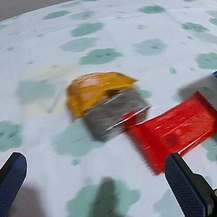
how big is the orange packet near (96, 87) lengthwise 3.0 in
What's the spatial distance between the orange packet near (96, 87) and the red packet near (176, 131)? 4.0 in
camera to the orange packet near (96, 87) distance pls 8.5 in
